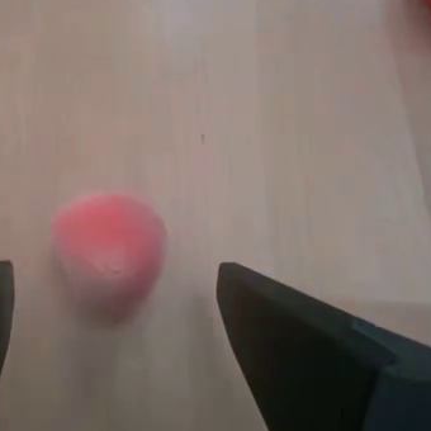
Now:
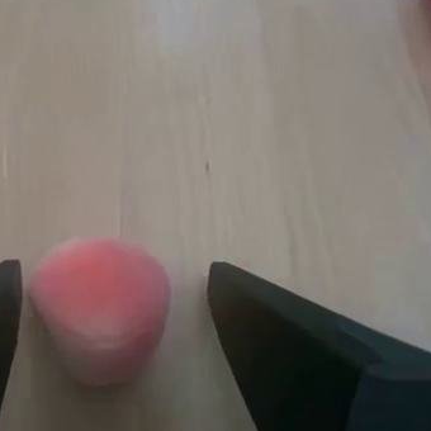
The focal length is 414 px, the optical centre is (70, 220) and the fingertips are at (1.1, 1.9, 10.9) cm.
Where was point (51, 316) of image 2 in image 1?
[66, 255]
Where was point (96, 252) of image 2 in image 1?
[106, 205]
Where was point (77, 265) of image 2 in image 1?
[89, 217]
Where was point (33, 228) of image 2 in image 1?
[46, 191]
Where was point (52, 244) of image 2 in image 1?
[65, 200]
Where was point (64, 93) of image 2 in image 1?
[73, 70]
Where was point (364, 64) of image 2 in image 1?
[349, 54]
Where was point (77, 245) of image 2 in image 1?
[90, 198]
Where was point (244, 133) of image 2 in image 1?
[235, 111]
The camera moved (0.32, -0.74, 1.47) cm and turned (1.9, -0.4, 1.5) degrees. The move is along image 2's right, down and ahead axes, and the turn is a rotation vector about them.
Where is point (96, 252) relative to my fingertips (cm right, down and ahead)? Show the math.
Same point in image 1: (106, 205)
Lens distortion: small
Without the rotation = (106, 205) rotated by (-1.9, 0.4, -1.5) degrees = (109, 218)
Shift in y = 218 - 252 = -34 px
Pixels from centre = 218 - 220 = -2 px
Depth = (focal length * move down - pixels from centre * move ahead) / shift = (414 * (-0.74) - (-2) * 1.47) / (-34) = (-306.36 - (-2.94)) / (-34) = -303.42 / (-34) = 8.9 cm
Right of the camera = (x - centre x) * depth / focal length = (96 - 70) * 8.9 / 414 = 0.6 cm
Down from the camera = (y - centre y) * depth / focal length = (252 - 220) * 8.9 / 414 = 0.7 cm
Offset = (right, down, depth) - fingertips = (0.6, 0.7, 8.9) - (1.1, 1.9, 10.9) = (-0.5, -1.2, -2.0) cm
Between the fingers? maybe
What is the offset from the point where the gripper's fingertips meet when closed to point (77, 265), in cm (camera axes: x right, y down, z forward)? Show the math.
Same point in image 1: (89, 217)
Lens distortion: small
Without the rotation = (89, 217) rotated by (-1.9, 0.4, -1.5) degrees = (92, 230)
Shift in y = 230 - 265 = -35 px
Pixels from centre = 230 - 220 = 10 px
Depth = (focal length * move down - pixels from centre * move ahead) / shift = (414 * (-0.74) - 10 * 1.47) / (-35) = (-306.36 - 14.7) / (-35) = -321.06 / (-35) = 9.2 cm
Right of the camera = (x - centre x) * depth / focal length = (77 - 70) * 9.2 / 414 = 0.2 cm
Down from the camera = (y - centre y) * depth / focal length = (265 - 220) * 9.2 / 414 = 1.0 cm
Offset = (right, down, depth) - fingertips = (0.2, 1.0, 9.2) - (1.1, 1.9, 10.9) = (-0.9, -0.9, -1.7) cm
Between the fingers? maybe
